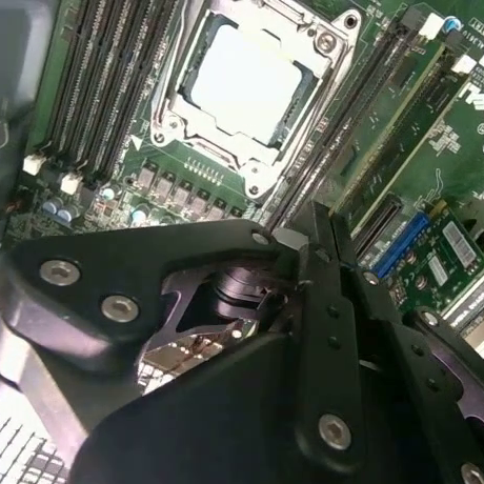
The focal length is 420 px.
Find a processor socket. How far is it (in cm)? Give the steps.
Position in the image: (259, 68)
Edges: (175, 58), (324, 111)
Apparent size = √((324 - 175)² + (111 - 58)²) = 158 px
Real size ≈ 7.4 cm
Distance = focal length × real size / apparent size = 420 × 7.4 / 158 = 19.7 cm
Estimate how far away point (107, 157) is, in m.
0.221
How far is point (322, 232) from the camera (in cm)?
14.6
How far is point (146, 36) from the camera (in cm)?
19.2
